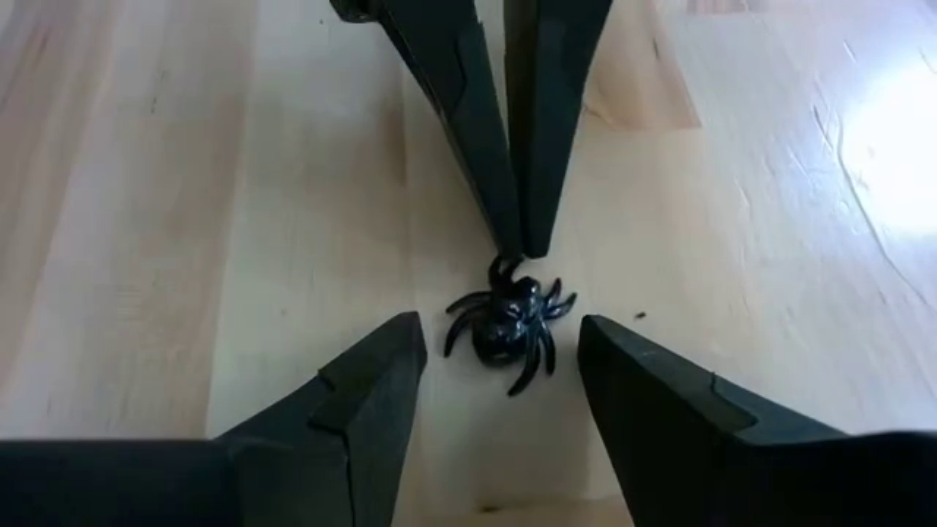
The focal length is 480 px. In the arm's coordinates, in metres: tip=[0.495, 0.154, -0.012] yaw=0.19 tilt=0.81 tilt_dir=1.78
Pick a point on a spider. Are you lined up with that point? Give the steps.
Spider: at (508, 312)
Where the gripper would land if it went straight down: (510, 344)
Error right in the image ≈ -0.001 m
Error up in the image ≈ 0.003 m
Image right, in the arm's axes = (cos(yaw), sin(yaw)) = (cos(0.19), sin(0.19)) = (0.982, 0.189)
Image up, in the arm's axes = (-sin(yaw), cos(yaw)) = (-0.189, 0.982)
Move = error right × image right + error up × image up = -0.001 × (0.982, 0.189) + 0.003 × (-0.189, 0.982) = (-0.002, 0.003) m
Goal = tip + move = (0.495, 0.154) + (-0.002, 0.003) = (0.493, 0.157) m
Distance to move = √((-0.002)² + 0.003²) = 0.004 m
Lined up (within 0.02 m)? 0.004 < 0.02, so yes
